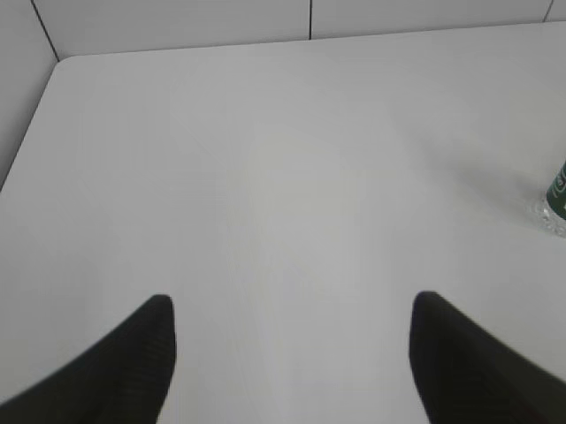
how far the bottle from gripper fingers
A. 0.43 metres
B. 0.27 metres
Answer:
A. 0.43 metres
